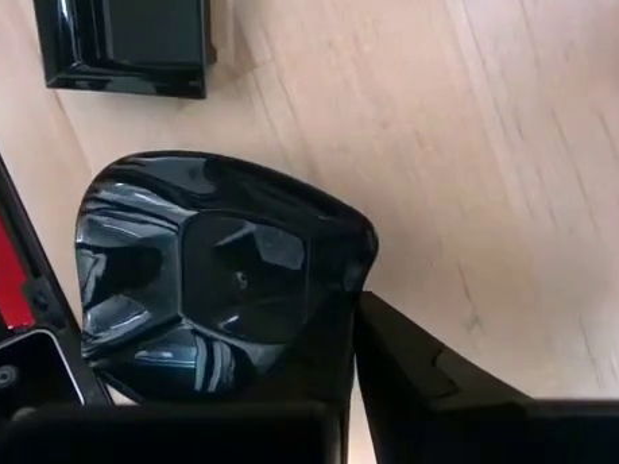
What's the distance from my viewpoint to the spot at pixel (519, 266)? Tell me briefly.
The estimated depth of the spot at pixel (519, 266) from the camera is 10.4 cm.
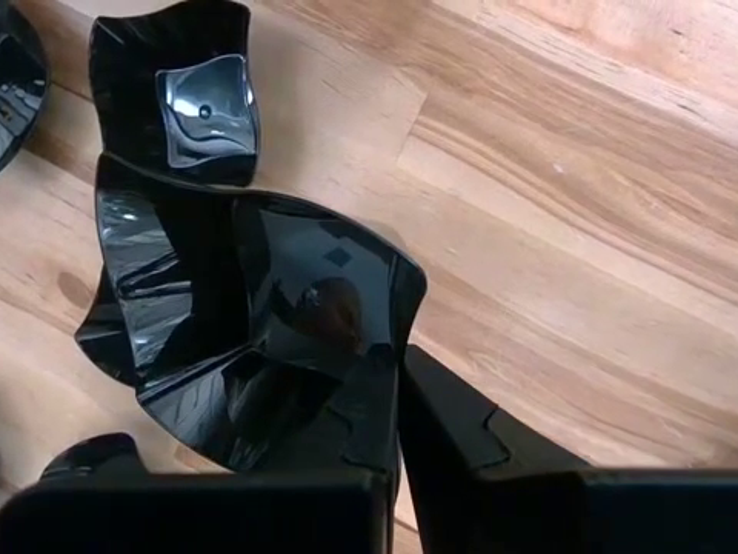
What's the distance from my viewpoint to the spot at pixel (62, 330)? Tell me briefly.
The estimated depth of the spot at pixel (62, 330) from the camera is 31.4 cm.
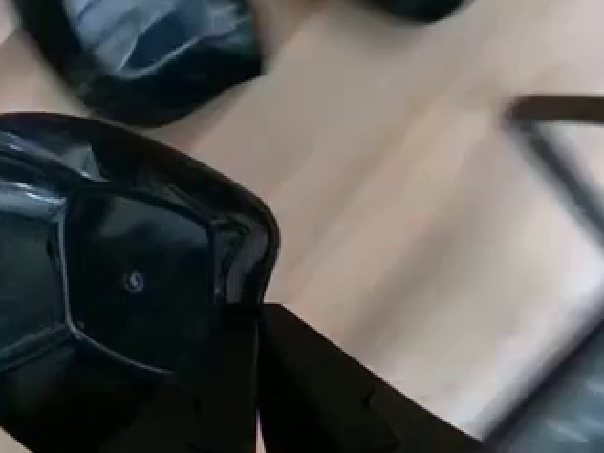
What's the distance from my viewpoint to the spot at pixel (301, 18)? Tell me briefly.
The estimated depth of the spot at pixel (301, 18) from the camera is 27.7 cm.
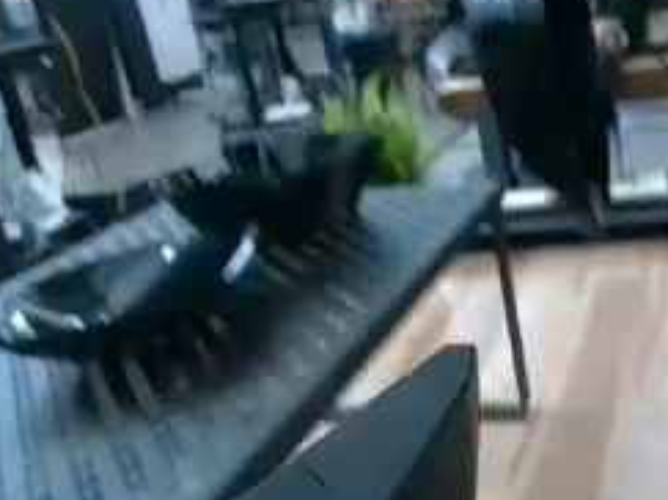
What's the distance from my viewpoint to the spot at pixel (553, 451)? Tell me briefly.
The estimated depth of the spot at pixel (553, 451) from the camera is 45.4 cm.
